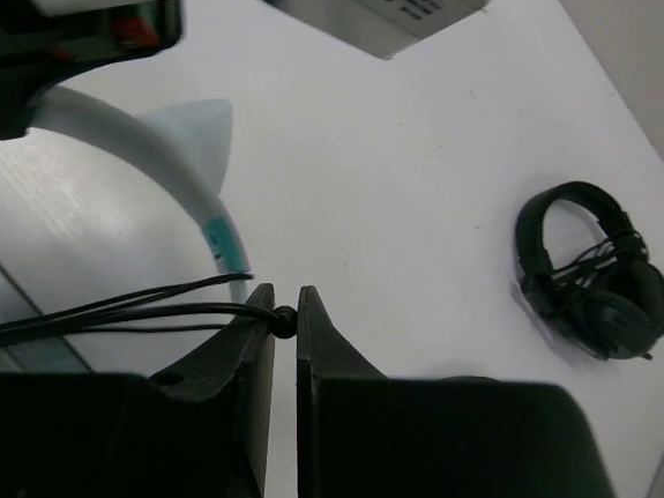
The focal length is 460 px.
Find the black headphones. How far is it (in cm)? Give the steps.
Position in the image: (589, 273)
Edge pixels: (542, 193), (633, 357)
Size in the image = √((633 - 542)² + (357 - 193)²) = 188 px
Actual size ≈ 18.2 cm
Depth = focal length × actual size / size in the image = 460 × 18.2 / 188 = 44.5 cm
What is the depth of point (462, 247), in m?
0.445
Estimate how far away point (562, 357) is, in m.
0.475
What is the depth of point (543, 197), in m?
0.466
